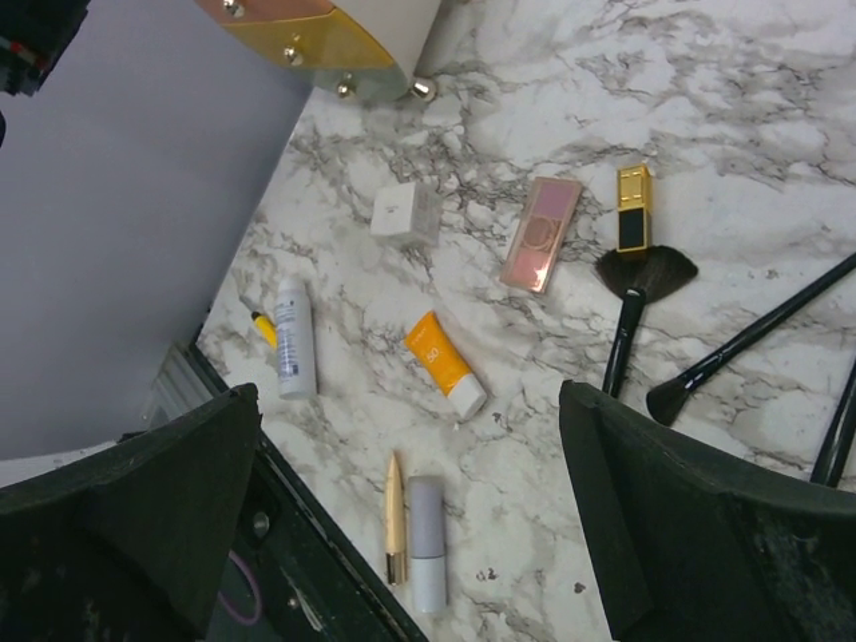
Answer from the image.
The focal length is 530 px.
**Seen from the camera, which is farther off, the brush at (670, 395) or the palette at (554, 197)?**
the palette

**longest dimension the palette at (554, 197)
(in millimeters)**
approximately 103 mm

